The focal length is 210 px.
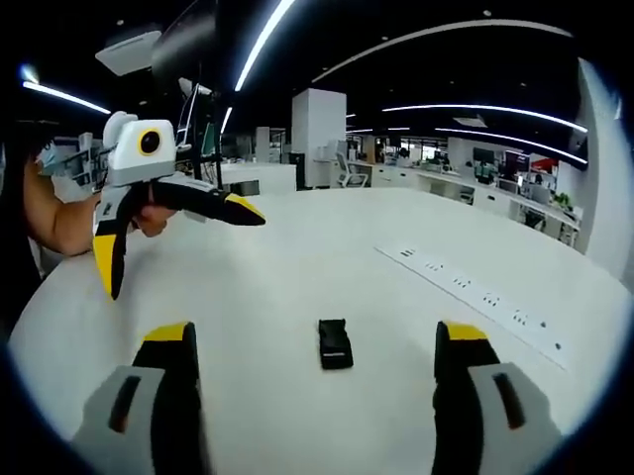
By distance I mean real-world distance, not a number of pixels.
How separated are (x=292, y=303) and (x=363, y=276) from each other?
3.11 inches

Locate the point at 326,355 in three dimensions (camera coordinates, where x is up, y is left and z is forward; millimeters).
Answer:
(-73, -6, 114)

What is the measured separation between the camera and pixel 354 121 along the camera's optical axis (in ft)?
17.831

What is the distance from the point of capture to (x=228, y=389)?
0.297 ft

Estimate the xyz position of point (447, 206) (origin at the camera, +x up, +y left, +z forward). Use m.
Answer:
(0.093, -0.392, 0.535)

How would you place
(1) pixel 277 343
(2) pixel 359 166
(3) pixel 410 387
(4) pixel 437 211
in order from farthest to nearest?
(2) pixel 359 166
(4) pixel 437 211
(1) pixel 277 343
(3) pixel 410 387

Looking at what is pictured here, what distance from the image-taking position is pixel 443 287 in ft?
0.596

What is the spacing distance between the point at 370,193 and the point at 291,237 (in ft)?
1.388

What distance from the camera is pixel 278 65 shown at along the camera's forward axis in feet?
9.855

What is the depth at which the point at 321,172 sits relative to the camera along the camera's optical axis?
4468mm

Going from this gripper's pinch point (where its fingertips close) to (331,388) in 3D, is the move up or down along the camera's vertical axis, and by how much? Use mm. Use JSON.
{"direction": "down", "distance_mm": 31}

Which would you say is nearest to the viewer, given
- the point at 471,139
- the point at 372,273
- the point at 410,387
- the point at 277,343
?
the point at 410,387

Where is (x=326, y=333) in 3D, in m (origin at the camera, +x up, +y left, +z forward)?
(-0.066, -0.007, 0.131)

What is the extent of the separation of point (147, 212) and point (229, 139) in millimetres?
5907

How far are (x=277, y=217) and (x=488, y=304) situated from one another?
36.9cm

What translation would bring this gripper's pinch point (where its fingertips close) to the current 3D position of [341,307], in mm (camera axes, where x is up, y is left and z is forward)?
(-3, -9, 39)

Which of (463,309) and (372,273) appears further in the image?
(372,273)

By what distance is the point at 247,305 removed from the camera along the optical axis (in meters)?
0.165

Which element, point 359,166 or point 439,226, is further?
point 359,166

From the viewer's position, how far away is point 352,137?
554.0 centimetres

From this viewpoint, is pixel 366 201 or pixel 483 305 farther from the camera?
pixel 366 201

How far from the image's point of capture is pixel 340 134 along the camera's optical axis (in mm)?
4633

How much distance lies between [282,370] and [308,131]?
4926 millimetres

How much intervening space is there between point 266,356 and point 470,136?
643.8 centimetres

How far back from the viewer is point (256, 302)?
6.70 inches

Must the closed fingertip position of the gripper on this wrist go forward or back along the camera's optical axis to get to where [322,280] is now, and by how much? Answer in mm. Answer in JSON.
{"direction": "forward", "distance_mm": 75}

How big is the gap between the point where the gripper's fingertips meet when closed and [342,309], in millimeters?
37
